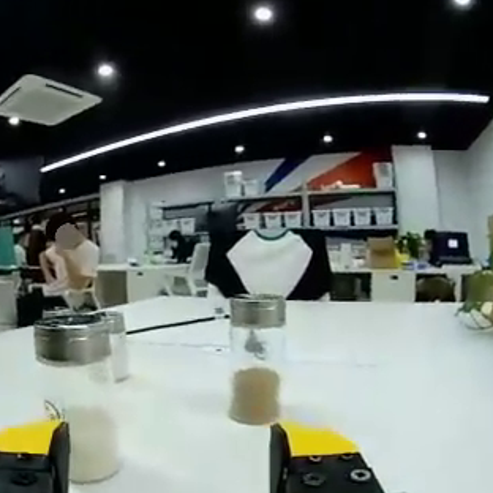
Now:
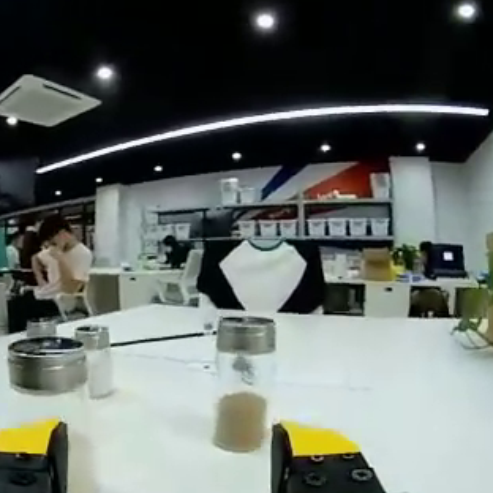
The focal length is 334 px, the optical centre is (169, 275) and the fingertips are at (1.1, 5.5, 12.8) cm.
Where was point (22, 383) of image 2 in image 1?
[48, 354]
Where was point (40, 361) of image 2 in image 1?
[65, 332]
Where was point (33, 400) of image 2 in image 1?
[59, 372]
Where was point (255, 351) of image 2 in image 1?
[266, 325]
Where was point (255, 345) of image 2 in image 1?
[266, 318]
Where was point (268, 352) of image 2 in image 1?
[279, 326]
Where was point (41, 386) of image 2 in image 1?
[67, 357]
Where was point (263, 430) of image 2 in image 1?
[276, 404]
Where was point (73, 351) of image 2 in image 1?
[96, 324]
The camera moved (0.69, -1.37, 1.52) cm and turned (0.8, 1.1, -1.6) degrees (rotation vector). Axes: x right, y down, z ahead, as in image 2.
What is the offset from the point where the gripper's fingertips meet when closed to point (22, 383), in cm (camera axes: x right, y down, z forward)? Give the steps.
Same point in image 1: (48, 354)
Lens distortion: too large to triangulate
Estimated depth ~ 18.1 cm
Right of the camera ~ -8.9 cm
Down from the camera ~ 6.5 cm
Offset = (right, down, depth) - fingertips = (-8.9, 6.5, 18.1) - (1.1, 5.5, 12.8) = (-10.0, 1.0, 5.3) cm
Between the fingers? no
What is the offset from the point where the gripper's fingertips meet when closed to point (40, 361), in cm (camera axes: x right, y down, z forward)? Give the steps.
Same point in image 1: (65, 332)
Lens distortion: too large to triangulate
Estimated depth ~ 18.1 cm
Right of the camera ~ -7.6 cm
Down from the camera ~ 5.0 cm
Offset = (right, down, depth) - fingertips = (-7.6, 5.0, 18.1) - (1.1, 5.5, 12.8) = (-8.7, -0.5, 5.3) cm
Between the fingers? no
